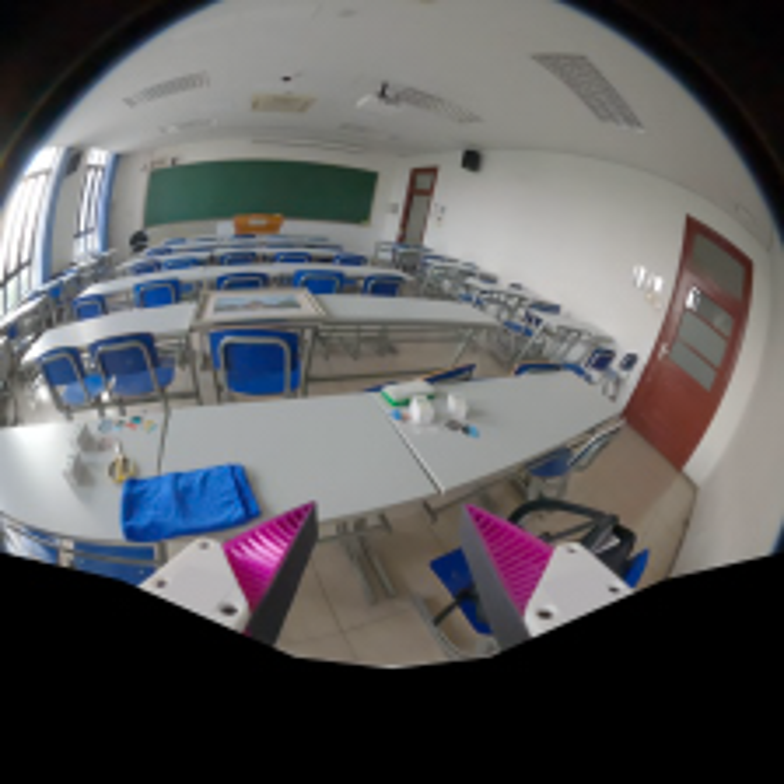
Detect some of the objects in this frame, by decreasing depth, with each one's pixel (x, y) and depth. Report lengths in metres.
- red door: [421, 180], 5.822 m
- green chalkboard: [299, 190], 5.612 m
- black speaker: [470, 159], 4.276 m
- blue chair: [372, 285], 2.317 m
- blue chair: [320, 281], 2.111 m
- blue chair: [243, 281], 1.762 m
- blue chair: [155, 292], 1.562 m
- blue chair: [551, 474], 1.291 m
- framed picture: [222, 306], 1.285 m
- blue chair: [267, 362], 1.192 m
- white cup: [456, 407], 0.897 m
- blue towel: [215, 498], 0.486 m

